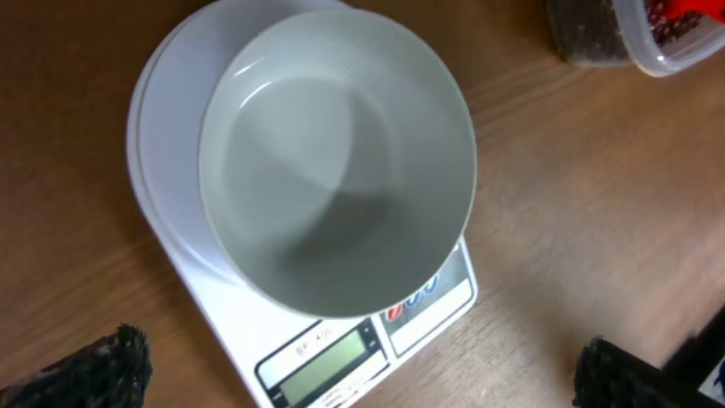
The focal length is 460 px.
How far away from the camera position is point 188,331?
9.21 inches

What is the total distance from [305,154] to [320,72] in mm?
38

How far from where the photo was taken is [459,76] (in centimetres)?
30.5

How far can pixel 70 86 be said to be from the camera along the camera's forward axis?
0.671 ft

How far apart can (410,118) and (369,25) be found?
5.3 centimetres

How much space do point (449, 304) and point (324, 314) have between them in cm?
13.7

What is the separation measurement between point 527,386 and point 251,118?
29.9 cm

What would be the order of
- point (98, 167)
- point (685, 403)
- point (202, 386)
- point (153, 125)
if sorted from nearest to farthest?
1. point (685, 403)
2. point (153, 125)
3. point (98, 167)
4. point (202, 386)

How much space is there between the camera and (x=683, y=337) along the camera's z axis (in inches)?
18.32

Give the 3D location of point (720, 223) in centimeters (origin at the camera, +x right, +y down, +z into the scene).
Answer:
(39.0, 2.1, 48.5)

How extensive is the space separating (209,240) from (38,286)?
0.080 m

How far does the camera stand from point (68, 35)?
20.3 cm

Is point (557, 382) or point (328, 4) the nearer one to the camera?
point (328, 4)

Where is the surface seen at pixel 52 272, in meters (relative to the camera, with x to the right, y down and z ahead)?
(-0.139, 0.031, 0.205)

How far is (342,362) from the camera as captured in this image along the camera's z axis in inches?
10.09

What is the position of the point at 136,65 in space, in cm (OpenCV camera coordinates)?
(-10.7, -6.6, 21.6)

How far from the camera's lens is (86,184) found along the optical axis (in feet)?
0.688

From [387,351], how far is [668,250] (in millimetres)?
335

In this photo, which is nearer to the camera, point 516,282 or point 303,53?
point 303,53

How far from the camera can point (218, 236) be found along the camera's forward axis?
15.1 cm

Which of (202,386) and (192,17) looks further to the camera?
(202,386)

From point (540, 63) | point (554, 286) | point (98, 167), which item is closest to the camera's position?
point (98, 167)

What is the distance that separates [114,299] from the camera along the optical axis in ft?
0.713
